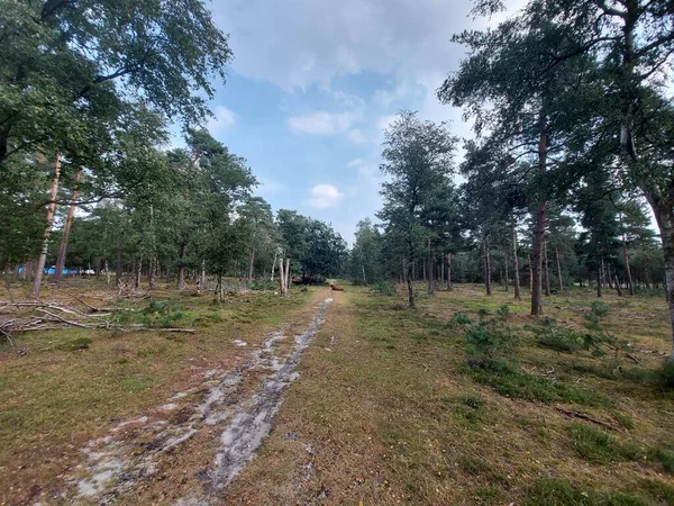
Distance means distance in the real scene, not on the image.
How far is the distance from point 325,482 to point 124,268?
236 ft

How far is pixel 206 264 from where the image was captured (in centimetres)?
1529

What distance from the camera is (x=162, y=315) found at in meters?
8.73

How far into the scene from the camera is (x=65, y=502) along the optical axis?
2.15m

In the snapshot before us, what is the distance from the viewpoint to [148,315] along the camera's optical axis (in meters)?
9.06

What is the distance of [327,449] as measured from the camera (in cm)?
296

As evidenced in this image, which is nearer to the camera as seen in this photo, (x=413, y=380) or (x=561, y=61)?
(x=413, y=380)

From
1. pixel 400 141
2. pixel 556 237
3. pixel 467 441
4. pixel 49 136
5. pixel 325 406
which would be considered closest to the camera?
pixel 467 441

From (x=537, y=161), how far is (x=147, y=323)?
56.0ft

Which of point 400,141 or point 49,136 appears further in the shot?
point 400,141

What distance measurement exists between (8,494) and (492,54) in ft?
36.7

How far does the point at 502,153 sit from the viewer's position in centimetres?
1291

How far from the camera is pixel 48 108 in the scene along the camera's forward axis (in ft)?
16.7

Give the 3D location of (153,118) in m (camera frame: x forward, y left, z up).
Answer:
(8.59, 5.85, 4.28)

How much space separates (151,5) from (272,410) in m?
9.65

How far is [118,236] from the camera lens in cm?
2559

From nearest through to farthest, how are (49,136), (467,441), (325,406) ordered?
(467,441) → (325,406) → (49,136)

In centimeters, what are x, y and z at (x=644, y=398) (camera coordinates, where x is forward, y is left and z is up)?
(438, -499, -236)

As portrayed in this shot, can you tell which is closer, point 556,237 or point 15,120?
point 15,120

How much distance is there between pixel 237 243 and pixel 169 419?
40.3 ft

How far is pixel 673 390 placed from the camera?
4500mm

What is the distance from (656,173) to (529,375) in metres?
4.12

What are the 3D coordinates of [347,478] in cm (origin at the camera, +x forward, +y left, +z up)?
(254, -10, -212)
